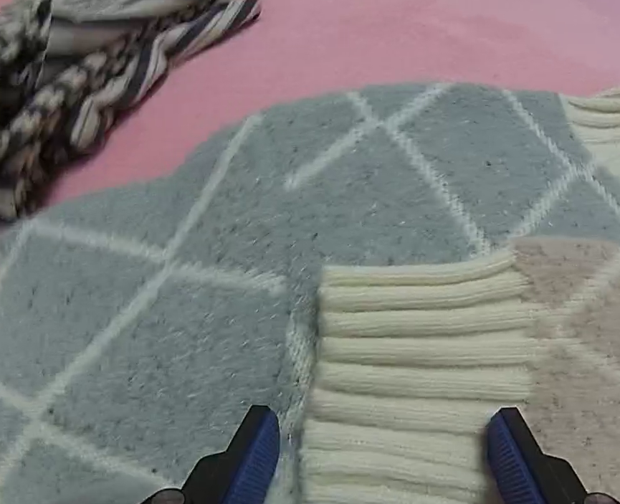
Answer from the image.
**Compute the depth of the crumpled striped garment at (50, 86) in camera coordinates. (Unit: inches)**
~7 in

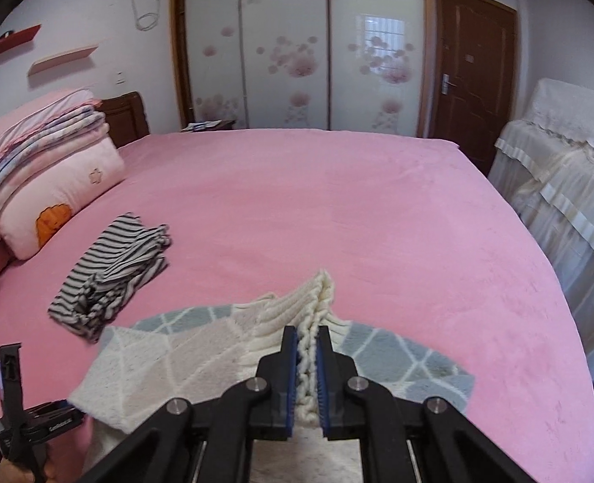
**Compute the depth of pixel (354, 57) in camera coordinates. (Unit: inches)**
~61 in

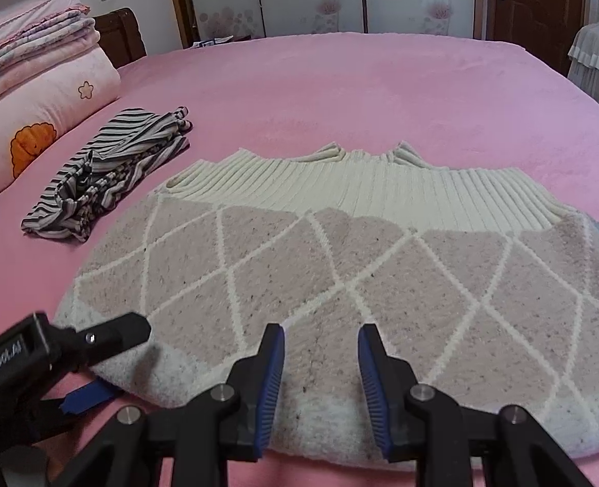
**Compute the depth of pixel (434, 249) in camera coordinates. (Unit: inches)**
~8 in

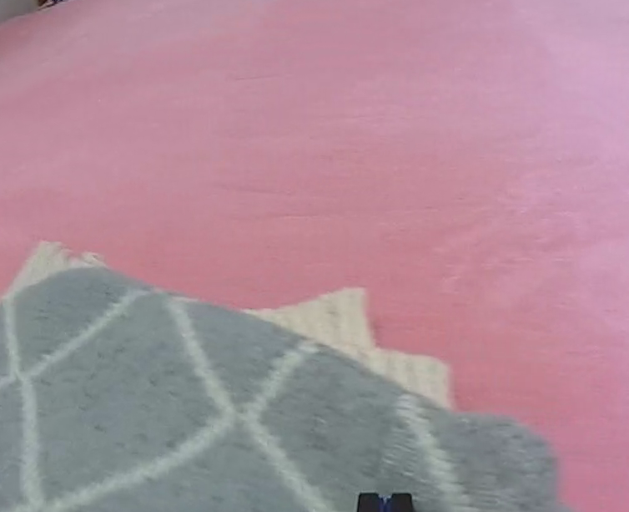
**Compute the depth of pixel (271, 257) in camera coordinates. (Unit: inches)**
~10 in

